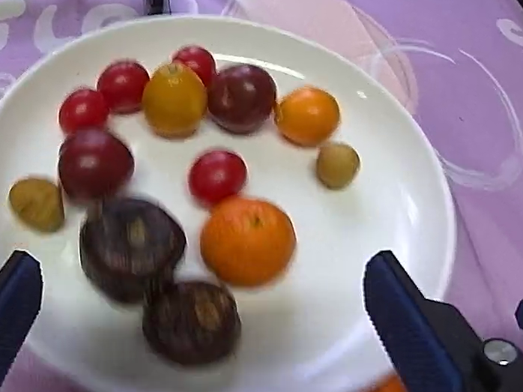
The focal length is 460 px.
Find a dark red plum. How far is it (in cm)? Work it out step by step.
Position in the image: (94, 163)
Edges: (58, 179), (128, 147)
Size in the image = sqrt((128 - 58)^2 + (179 - 147)^2) = 77 px
Physical size: about 3.8 cm
Depth = focal length * physical size / size in the image = 460 * 3.8 / 77 = 22.7 cm
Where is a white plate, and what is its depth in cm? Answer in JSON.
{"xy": [396, 228], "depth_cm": 23.9}
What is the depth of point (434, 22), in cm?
38.6
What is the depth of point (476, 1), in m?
0.430
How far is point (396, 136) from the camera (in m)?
0.268
